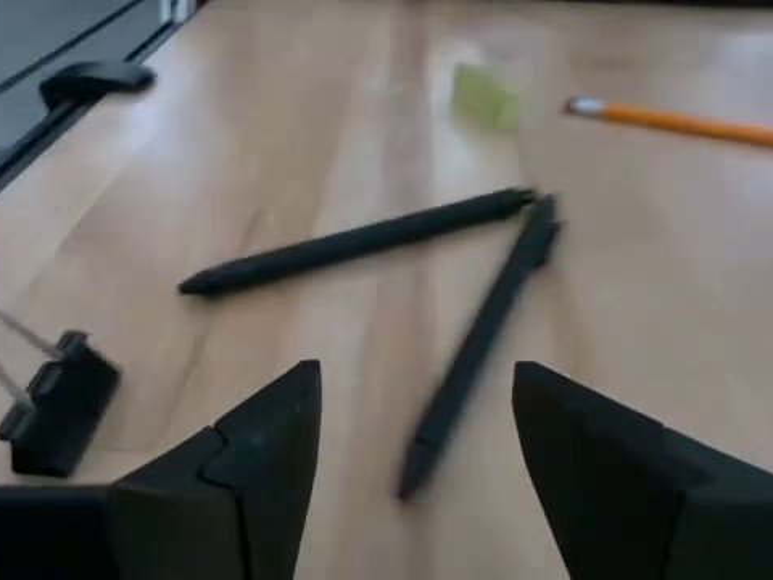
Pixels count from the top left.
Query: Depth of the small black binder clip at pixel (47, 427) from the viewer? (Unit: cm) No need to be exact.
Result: 12 centimeters
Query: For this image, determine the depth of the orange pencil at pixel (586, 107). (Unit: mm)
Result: 285 millimeters
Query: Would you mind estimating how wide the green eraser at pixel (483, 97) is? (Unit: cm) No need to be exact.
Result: 2 centimeters
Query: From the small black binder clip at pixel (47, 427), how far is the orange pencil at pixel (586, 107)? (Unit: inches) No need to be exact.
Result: 11 inches
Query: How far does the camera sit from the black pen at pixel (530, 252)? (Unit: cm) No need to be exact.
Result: 19 centimeters
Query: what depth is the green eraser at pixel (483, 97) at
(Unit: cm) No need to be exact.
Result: 27 centimeters
